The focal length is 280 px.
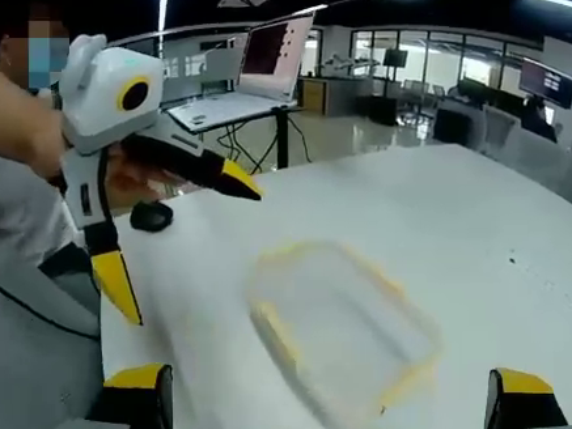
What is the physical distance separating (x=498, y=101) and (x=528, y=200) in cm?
454.0

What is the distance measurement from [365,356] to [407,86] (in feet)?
19.561

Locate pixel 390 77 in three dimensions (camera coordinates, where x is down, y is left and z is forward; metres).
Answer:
(-2.820, -2.002, 4.803)

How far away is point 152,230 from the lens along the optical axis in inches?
17.61

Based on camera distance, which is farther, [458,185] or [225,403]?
[458,185]

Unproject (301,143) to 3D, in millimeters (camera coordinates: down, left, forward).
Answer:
(-912, -185, 3445)

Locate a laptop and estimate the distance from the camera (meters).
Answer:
(248,79), 0.772 meters

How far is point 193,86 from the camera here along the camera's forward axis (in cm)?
540.7

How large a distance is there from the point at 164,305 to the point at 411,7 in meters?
6.958

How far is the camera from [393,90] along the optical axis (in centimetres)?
485.7

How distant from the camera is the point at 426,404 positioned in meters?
0.183

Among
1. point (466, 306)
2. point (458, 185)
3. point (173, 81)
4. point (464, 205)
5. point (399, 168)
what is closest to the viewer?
point (466, 306)

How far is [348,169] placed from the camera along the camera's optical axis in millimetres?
654

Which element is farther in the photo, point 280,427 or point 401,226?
point 401,226

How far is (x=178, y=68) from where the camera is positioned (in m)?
5.125

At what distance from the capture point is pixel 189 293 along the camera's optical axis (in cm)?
32.5

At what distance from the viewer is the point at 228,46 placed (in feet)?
17.225

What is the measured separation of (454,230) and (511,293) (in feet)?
0.535
